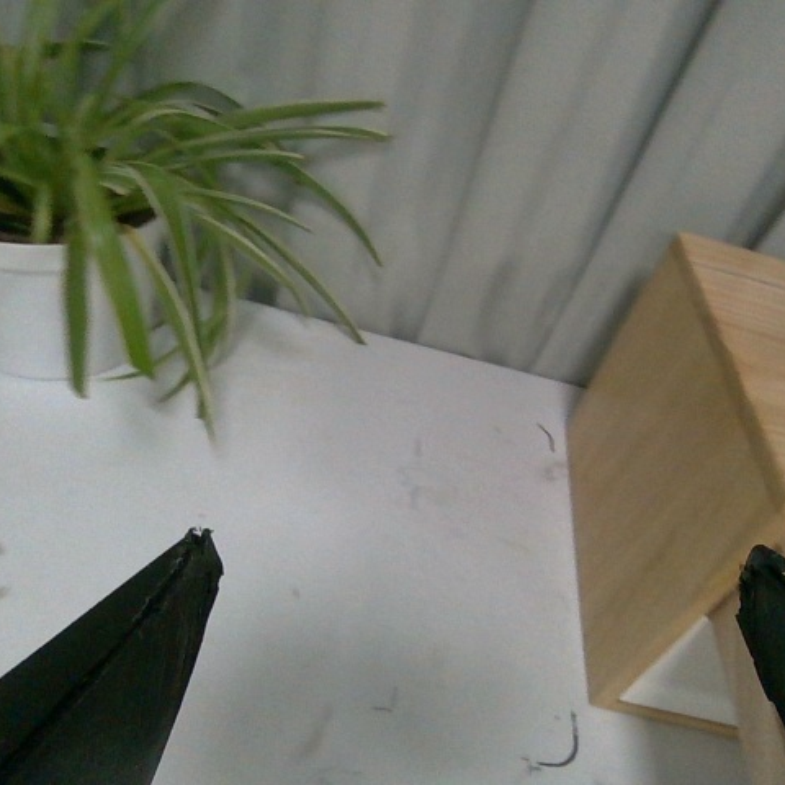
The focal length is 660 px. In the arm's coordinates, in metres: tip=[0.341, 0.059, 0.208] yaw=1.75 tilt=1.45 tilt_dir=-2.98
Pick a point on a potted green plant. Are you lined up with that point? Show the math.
Potted green plant: pixel (18, 295)
Going straight down, the gripper lands: below the picture
Offset right in the picture ≈ -0.235 m
Offset up in the picture ≈ 0.319 m
Picture right, in the arm's axes = (cos(yaw), sin(yaw)) = (cos(1.75), sin(1.75)) = (-0.178, 0.984)
Picture up, in the arm's axes = (-sin(yaw), cos(yaw)) = (-0.984, -0.178)
Move = offset right × picture right + offset up × picture up = -0.235 × (-0.178, 0.984) + 0.319 × (-0.984, -0.178) = (-0.272, -0.288) m
New position = tip + move = (0.341, 0.059) + (-0.272, -0.288) = (0.069, -0.229) m
Distance to move = √((-0.272)² + (-0.288)²) = 0.396 m
Lined up (within 0.02 m)? 0.396 ≥ 0.02, so no
